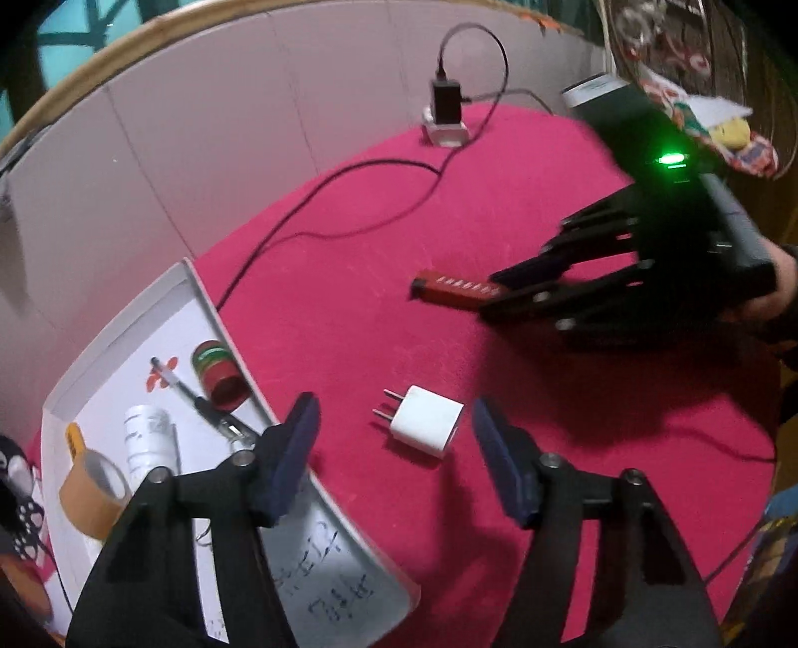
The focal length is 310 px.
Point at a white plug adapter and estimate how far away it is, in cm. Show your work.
Location: (425, 419)
Endpoints: (405, 443), (427, 390)
Size in the image = √((427 - 405)² + (443 - 390)²) = 57 px
Physical size ≈ 2.8 cm
Distance from the camera = focal length × physical size / size in the image = 310 × 2.8 / 57 = 15.2 cm
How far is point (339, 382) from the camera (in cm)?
18.5
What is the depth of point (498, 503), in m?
0.13
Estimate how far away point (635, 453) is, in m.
0.13
